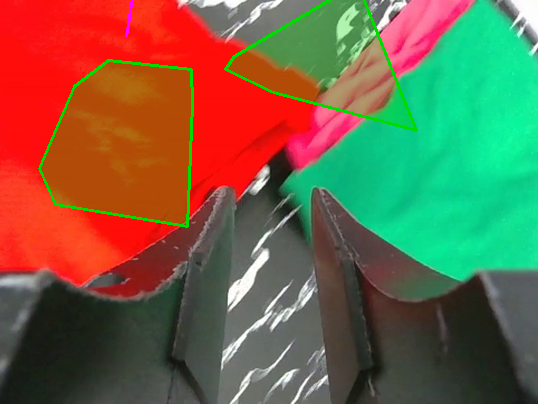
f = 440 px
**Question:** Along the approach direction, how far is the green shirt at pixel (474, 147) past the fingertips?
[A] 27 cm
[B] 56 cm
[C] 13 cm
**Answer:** [C]

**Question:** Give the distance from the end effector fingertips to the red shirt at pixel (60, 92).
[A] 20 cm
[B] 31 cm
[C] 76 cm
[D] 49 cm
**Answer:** [A]

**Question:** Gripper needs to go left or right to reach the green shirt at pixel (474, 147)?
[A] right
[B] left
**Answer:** [A]

